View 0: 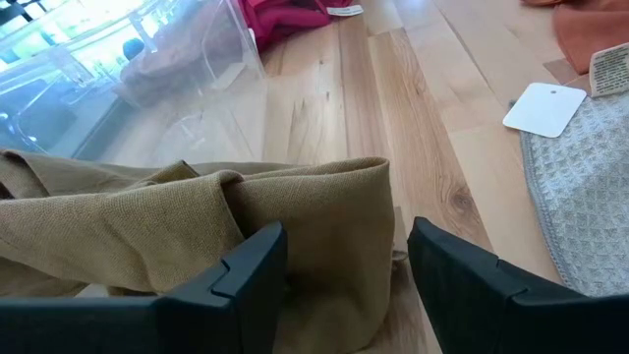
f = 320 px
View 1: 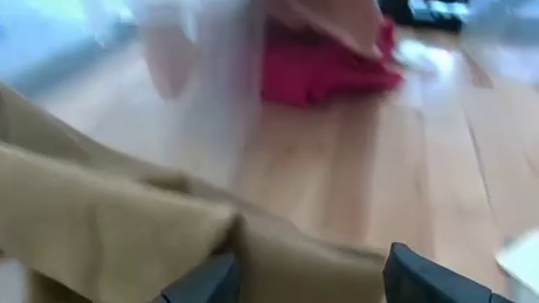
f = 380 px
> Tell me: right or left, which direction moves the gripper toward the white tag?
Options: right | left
right
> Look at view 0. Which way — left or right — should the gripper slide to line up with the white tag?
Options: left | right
right
